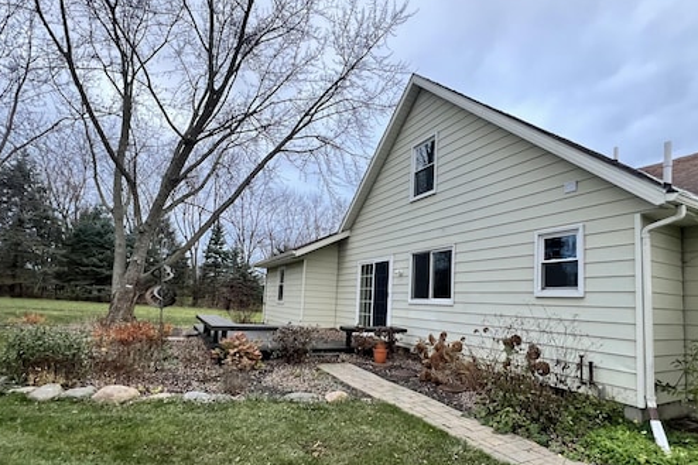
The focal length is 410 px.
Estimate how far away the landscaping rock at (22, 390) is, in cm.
512.5
